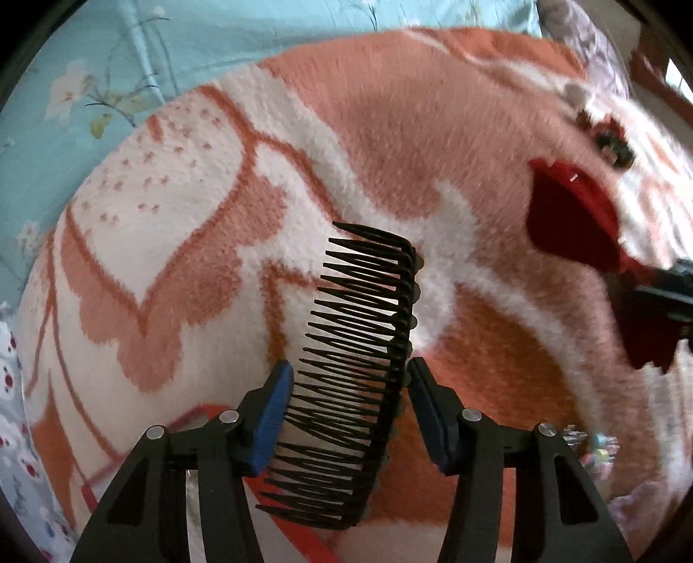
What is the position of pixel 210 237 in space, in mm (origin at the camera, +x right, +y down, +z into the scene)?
(-96, -41, 168)

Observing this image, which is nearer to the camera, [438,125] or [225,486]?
[225,486]

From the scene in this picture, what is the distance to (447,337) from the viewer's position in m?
0.15

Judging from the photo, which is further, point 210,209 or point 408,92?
point 408,92

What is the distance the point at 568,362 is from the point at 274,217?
214mm

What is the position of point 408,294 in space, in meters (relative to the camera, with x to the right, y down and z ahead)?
(0.024, 0.000, 0.110)

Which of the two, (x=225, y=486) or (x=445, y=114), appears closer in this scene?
(x=225, y=486)

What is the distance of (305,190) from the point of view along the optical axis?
0.18 m

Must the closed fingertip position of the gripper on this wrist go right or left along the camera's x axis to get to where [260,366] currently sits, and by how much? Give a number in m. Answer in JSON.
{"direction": "left", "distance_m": 0.049}

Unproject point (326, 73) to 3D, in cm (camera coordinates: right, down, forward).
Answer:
(-2.1, -20.7, 18.9)

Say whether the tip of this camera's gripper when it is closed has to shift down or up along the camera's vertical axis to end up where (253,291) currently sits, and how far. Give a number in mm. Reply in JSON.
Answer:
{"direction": "up", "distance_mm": 37}

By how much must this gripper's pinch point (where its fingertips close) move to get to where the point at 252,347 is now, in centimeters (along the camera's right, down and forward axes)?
(-5.5, -0.5, 1.5)

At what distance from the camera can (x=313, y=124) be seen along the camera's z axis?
0.20 metres

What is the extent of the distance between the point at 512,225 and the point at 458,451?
153 mm

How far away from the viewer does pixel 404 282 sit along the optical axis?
112mm

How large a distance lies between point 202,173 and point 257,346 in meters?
0.15

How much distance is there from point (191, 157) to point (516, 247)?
0.845 ft

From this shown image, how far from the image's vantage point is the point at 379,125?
192mm

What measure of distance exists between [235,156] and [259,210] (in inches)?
2.44

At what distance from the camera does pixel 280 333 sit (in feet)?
0.49

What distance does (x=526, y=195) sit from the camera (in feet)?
0.52

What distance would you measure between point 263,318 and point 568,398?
0.635ft

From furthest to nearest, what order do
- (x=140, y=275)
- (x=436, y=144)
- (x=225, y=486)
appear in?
(x=436, y=144) > (x=140, y=275) > (x=225, y=486)

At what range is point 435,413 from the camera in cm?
7.8

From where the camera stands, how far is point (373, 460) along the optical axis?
8.7 cm

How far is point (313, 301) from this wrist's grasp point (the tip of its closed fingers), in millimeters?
44

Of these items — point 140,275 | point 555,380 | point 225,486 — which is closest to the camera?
point 225,486
